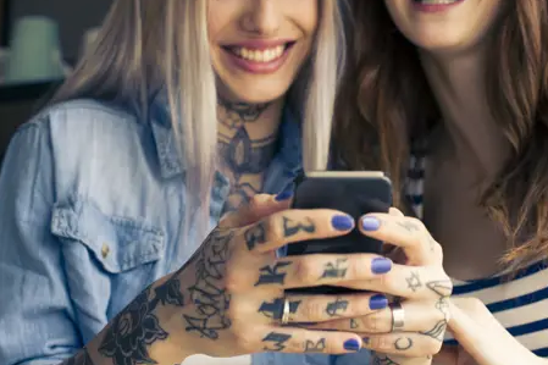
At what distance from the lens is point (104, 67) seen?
1212 millimetres

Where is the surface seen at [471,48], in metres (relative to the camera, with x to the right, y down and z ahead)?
(0.26, -0.18, 1.18)

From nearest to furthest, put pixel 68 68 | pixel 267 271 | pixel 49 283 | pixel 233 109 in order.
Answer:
pixel 267 271 → pixel 49 283 → pixel 233 109 → pixel 68 68

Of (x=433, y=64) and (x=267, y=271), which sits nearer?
(x=267, y=271)

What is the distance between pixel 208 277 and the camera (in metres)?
0.80

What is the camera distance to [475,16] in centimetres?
112

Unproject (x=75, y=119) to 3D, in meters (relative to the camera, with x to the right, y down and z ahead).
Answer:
(-0.25, -0.08, 1.12)

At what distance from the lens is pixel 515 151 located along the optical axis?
118 centimetres

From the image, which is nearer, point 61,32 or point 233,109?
point 233,109

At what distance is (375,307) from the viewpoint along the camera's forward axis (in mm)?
795

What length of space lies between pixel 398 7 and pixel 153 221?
0.42 metres

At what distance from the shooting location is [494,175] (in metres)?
1.20

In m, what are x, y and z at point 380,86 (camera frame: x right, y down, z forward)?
(0.15, -0.14, 1.29)

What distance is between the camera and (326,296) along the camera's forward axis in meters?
0.79

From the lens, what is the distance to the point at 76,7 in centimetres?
209

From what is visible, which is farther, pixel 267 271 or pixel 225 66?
pixel 225 66

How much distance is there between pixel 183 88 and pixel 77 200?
199 mm

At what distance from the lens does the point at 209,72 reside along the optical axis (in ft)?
3.78

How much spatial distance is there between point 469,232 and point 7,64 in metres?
1.06

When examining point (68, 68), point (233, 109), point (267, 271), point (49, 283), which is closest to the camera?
point (267, 271)

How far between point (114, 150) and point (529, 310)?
1.83ft

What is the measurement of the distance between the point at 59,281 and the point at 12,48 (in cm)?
90

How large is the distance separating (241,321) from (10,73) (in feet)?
3.86
